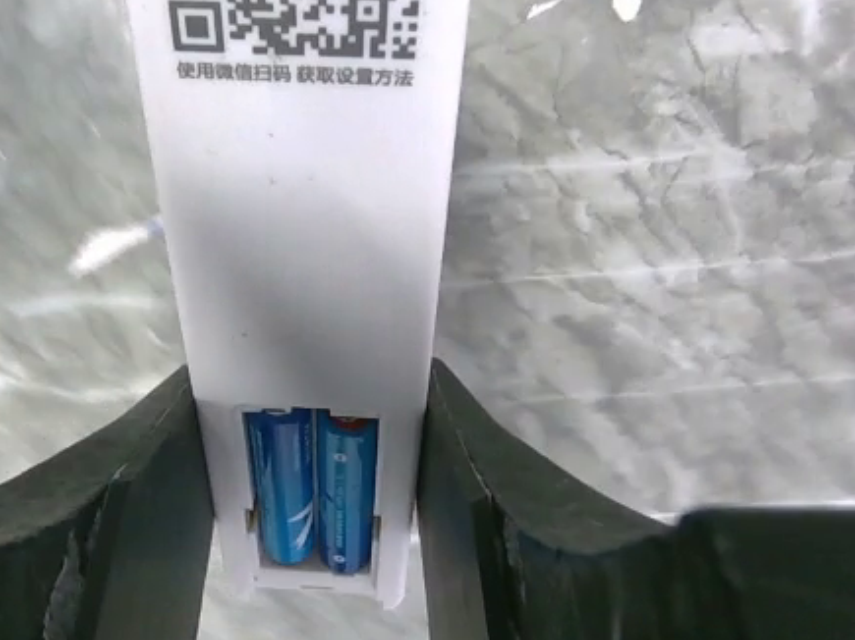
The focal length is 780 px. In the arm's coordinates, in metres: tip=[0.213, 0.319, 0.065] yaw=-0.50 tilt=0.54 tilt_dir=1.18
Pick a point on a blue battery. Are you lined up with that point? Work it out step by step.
Blue battery: pixel (282, 460)
Going straight down, the gripper lands at: (315, 374)
Offset right in the image: about -0.002 m
Offset up in the image: about -0.001 m
Image right, in the arm's axes = (cos(yaw), sin(yaw)) = (cos(-0.50), sin(-0.50)) = (0.878, -0.479)
Image up, in the arm's axes = (-sin(yaw), cos(yaw)) = (0.479, 0.878)
Move = offset right * image right + offset up * image up = -0.002 * (0.878, -0.479) + (-0.001) * (0.479, 0.878) = (-0.002, 0.000) m
New position = tip + move = (0.213, 0.319) + (-0.002, 0.000) = (0.211, 0.319) m
Length of the move = sqrt((-0.002)^2 + 0.000^2) = 0.002 m
Lined up (within 0.02 m)? 0.002 < 0.02, so yes
